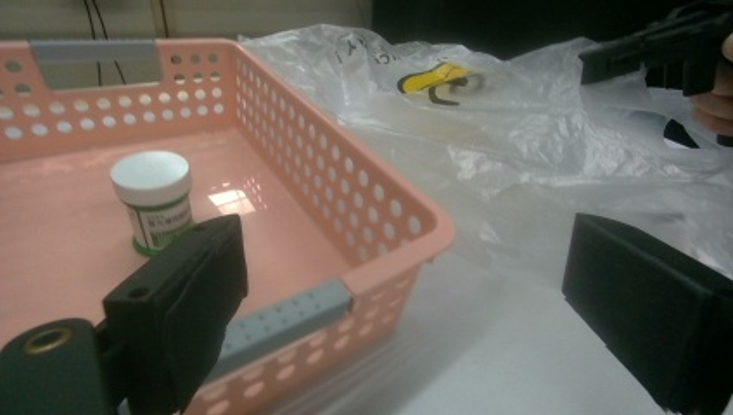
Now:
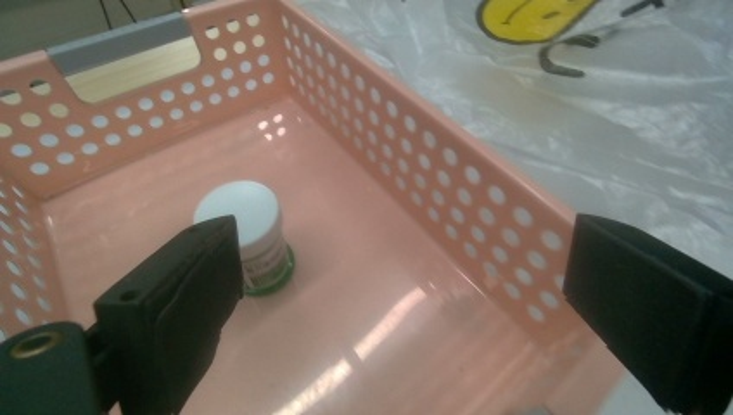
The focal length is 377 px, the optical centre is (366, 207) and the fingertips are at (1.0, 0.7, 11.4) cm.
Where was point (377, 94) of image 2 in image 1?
[303, 120]
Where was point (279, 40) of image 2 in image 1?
[232, 79]
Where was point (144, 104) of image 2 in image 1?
[102, 103]
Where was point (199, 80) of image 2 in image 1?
[157, 95]
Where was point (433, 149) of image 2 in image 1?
[337, 160]
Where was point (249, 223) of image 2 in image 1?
[151, 175]
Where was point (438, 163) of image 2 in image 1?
[340, 172]
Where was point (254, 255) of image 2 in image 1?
[154, 204]
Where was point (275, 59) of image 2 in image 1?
[227, 94]
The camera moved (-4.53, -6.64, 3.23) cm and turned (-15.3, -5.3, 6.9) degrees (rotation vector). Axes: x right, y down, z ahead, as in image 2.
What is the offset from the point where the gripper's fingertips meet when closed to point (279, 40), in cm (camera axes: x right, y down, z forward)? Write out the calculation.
Match in image 1: (232, 79)
Lens distortion: small
Corrected for the turn = (232, 79) rotated by (15.3, 5.3, -6.9) degrees = (233, -23)
Shift in y = -23 - 40 = -63 px
Pixels from centre = -23 - 207 = -230 px
Depth = (focal length * move down - pixels from centre * move ahead) / shift = (377 * (-6.64) - (-230) * 3.23) / (-63) = (-2503.28 - (-742.9)) / (-63) = -1760.38 / (-63) = 27.9 cm
Right of the camera ~ -6.5 cm
Down from the camera ~ -12.5 cm
From the fingertips = (right, down, depth) - fingertips = (-6.5, -12.5, 27.9) - (1.0, 0.7, 11.4) = (-7.5, -13.2, 16.5) cm
Between the fingers? no
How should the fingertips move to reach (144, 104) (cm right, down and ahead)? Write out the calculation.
Match in image 1: (102, 103)
Lens distortion: small
Corrected for the turn = (102, 103) rotated by (15.3, 5.3, -6.9) degrees = (111, 28)
Shift in y = 28 - 104 = -76 px
Pixels from centre = 28 - 207 = -179 px
Depth = (focal length * move down - pixels from centre * move ahead) / shift = (377 * (-6.64) - (-179) * 3.23) / (-76) = (-2503.28 - (-578.17)) / (-76) = -1925.11 / (-76) = 25.3 cm
Right of the camera ~ -15.1 cm
Down from the camera ~ -7.0 cm
From the fingertips = (right, down, depth) - fingertips = (-15.1, -7.0, 25.3) - (1.0, 0.7, 11.4) = (-16.1, -7.7, 13.9) cm
Between the fingers? no
